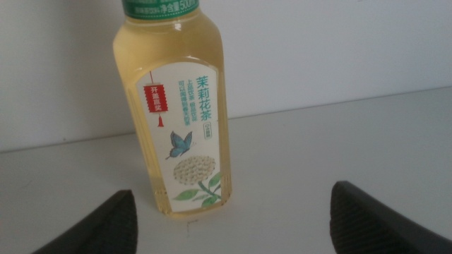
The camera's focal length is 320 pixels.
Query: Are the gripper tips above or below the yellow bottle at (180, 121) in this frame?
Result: In the frame, the gripper tips are below the yellow bottle at (180, 121).
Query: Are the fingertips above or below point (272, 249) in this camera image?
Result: The fingertips appear above point (272, 249) in the camera image.
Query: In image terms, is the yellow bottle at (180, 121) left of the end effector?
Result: yes
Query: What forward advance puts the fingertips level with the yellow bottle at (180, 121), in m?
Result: Estimated 0.094 m.
